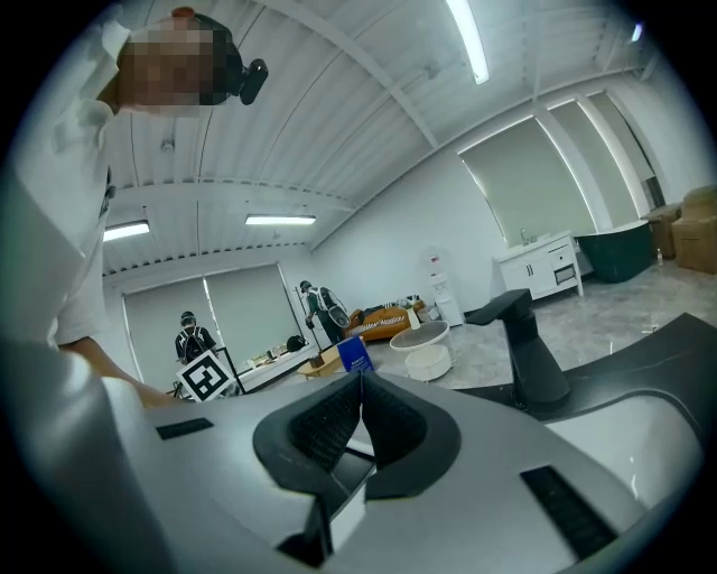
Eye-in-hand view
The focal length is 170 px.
depth reading for the spot at (306, 241): 4.5 m.
the spot at (208, 277) depth: 2.8 m.
more remote of the spot at (396, 308) and the spot at (307, 186): The spot at (396, 308).
measured distance the spot at (416, 295) to the spot at (307, 186): 2.7 m.
the spot at (416, 295) vs the spot at (490, 232) nearer camera: The spot at (490, 232).
